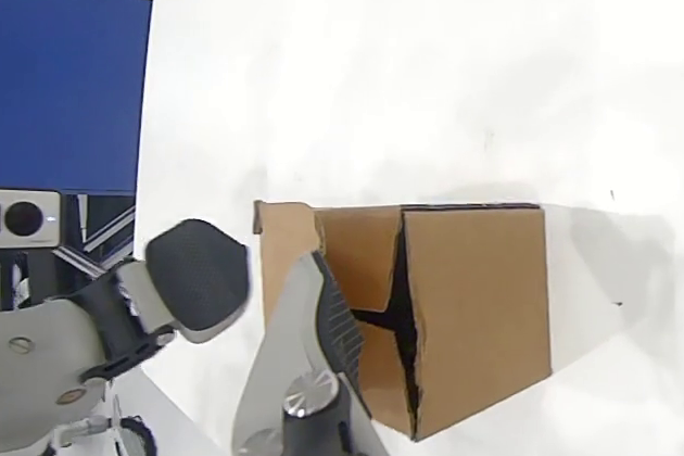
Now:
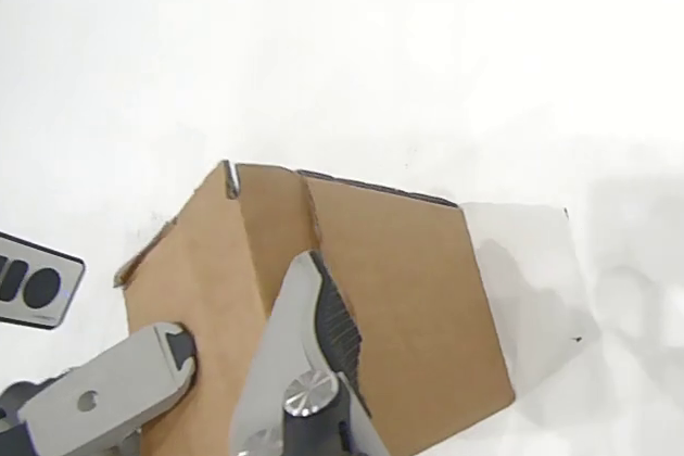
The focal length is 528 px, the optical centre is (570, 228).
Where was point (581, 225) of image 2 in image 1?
[628, 212]
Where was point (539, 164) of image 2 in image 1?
[592, 155]
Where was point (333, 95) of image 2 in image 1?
[423, 91]
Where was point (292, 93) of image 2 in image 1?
[390, 90]
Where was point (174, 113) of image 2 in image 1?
[302, 107]
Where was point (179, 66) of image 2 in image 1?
[303, 66]
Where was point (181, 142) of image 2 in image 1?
[309, 132]
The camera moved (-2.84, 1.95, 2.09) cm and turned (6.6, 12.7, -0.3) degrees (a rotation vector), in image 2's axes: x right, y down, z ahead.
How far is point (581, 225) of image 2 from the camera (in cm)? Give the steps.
In image 1: (628, 212)
Lens distortion: small
Without the rotation = (628, 212) rotated by (-6.6, -12.7, 0.3) degrees = (510, 273)
Parallax in x = 510 - 581 = -71 px
Pixels from centre = 510 - 570 = -60 px
Depth = (focal length * move right - pixels from centre * move ahead) / parallax = (528 * (-2.84) - (-60) * 2.09) / (-71) = (-1499.52 - (-125.4)) / (-71) = -1374.12 / (-71) = 19.4 cm
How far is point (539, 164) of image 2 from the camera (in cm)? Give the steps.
In image 1: (592, 155)
Lens distortion: small
Without the rotation = (592, 155) rotated by (-6.6, -12.7, 0.3) degrees = (474, 216)
Parallax in x = 474 - 539 = -65 px
Pixels from centre = 474 - 570 = -96 px
Depth = (focal length * move right - pixels from centre * move ahead) / parallax = (528 * (-2.84) - (-96) * 2.09) / (-65) = (-1499.52 - (-200.64)) / (-65) = -1298.88 / (-65) = 20.0 cm
